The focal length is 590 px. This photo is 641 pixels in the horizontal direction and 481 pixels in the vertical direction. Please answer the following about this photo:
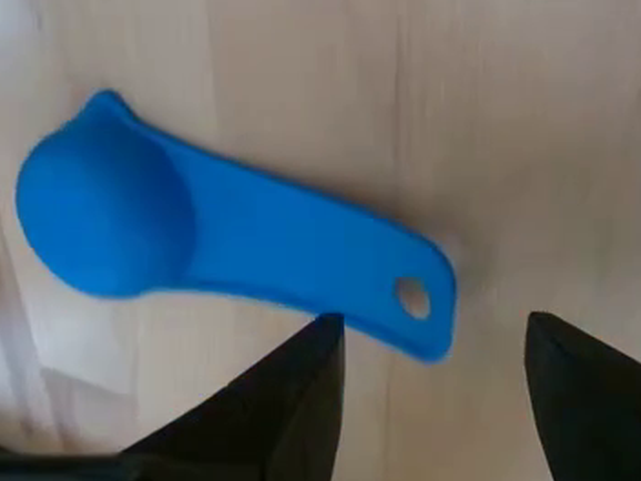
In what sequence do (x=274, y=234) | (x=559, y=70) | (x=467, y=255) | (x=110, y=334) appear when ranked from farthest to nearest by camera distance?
1. (x=110, y=334)
2. (x=274, y=234)
3. (x=467, y=255)
4. (x=559, y=70)

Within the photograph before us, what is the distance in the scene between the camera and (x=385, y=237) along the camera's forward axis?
0.130 meters

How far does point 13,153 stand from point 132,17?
70 millimetres

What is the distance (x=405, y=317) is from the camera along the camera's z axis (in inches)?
5.37

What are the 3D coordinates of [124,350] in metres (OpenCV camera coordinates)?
(-0.064, 0.036, 0.201)

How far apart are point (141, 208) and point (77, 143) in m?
0.022

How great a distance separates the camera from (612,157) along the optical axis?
103mm

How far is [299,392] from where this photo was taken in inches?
2.89

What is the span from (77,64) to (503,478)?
0.152 meters

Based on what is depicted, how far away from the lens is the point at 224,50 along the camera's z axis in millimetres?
135

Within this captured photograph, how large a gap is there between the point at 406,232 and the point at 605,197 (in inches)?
1.62

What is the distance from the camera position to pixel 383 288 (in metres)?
0.136

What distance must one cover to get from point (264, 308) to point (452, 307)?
0.055m

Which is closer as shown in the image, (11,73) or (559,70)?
(559,70)

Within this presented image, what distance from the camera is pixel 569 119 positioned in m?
0.104

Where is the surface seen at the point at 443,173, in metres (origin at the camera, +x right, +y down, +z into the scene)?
(0.026, -0.014, 0.120)

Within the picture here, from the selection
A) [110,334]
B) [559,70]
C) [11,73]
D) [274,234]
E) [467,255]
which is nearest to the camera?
[559,70]

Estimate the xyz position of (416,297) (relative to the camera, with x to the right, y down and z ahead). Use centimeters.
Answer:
(2.2, 1.3, 13.5)

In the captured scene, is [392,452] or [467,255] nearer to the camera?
[467,255]

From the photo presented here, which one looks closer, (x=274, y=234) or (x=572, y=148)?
(x=572, y=148)

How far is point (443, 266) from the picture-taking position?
0.125 m

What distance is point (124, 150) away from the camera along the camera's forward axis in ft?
0.492

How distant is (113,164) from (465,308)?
0.298 feet
